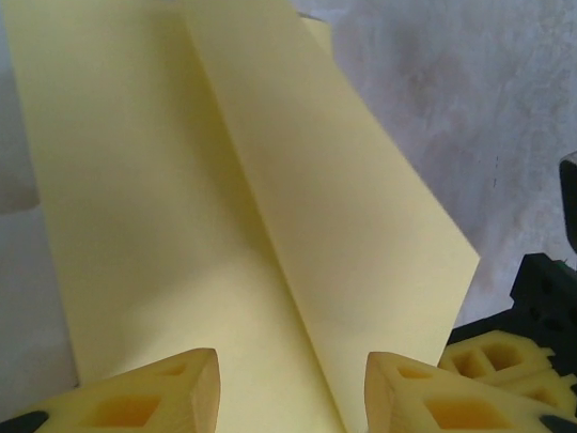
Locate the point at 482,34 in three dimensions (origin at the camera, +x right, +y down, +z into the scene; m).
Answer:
(0.111, -0.104, 0.239)

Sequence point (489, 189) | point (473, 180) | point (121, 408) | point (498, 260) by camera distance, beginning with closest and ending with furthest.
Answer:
point (121, 408) → point (473, 180) → point (489, 189) → point (498, 260)

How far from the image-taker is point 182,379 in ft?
0.251

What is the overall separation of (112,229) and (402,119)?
0.436ft

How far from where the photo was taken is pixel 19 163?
8.0cm

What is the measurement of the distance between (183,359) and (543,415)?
2.53 inches

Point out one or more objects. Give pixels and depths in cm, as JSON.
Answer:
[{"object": "sheet", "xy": [232, 236], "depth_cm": 12.0}]

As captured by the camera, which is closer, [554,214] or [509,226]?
[509,226]

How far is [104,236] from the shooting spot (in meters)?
0.093

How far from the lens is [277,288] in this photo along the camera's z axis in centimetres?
13.5

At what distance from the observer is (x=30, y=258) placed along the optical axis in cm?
8.3

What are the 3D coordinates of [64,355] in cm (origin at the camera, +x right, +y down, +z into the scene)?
(-4.8, 3.0, 8.9)

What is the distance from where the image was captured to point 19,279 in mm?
82

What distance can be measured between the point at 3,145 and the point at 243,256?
6.5cm

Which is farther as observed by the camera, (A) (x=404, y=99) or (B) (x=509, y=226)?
(B) (x=509, y=226)

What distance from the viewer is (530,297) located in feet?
0.539

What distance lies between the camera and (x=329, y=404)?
0.162 meters

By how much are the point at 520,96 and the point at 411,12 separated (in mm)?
166
